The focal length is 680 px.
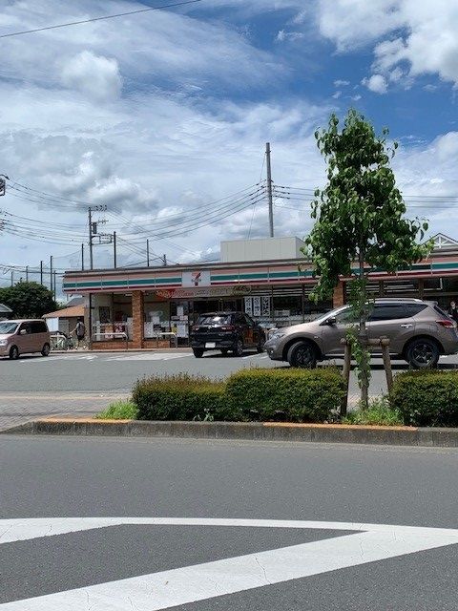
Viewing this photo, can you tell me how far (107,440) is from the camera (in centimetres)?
878

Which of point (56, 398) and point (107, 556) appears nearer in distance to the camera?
point (107, 556)

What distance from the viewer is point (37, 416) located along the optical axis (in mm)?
10602

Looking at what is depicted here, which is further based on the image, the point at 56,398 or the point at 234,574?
the point at 56,398

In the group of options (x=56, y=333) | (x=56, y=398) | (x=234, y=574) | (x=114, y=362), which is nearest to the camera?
(x=234, y=574)

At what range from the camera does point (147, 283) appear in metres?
32.3

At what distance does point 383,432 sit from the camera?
8.08 m

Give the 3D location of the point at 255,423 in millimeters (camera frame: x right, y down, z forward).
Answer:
(332, 1492, 8586)

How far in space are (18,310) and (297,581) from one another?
70.5m

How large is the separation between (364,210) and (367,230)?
33 centimetres

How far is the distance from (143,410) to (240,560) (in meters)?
4.92

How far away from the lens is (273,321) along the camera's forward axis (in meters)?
31.3

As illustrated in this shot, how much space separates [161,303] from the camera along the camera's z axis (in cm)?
3366

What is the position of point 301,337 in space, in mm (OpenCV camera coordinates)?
(1788, 793, 16828)

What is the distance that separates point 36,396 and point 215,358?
10458 millimetres

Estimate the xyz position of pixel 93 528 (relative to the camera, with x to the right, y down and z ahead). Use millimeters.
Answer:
(-1021, 1684, 5125)

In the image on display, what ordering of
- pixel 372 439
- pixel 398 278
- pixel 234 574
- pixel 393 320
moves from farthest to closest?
1. pixel 398 278
2. pixel 393 320
3. pixel 372 439
4. pixel 234 574

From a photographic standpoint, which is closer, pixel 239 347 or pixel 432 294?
pixel 239 347

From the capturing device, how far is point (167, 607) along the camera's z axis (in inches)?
147

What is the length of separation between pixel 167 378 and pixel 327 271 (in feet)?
8.88

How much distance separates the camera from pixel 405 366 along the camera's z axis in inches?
694

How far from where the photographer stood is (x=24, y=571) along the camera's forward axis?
431 centimetres

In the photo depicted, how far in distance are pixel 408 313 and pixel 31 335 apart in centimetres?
1750
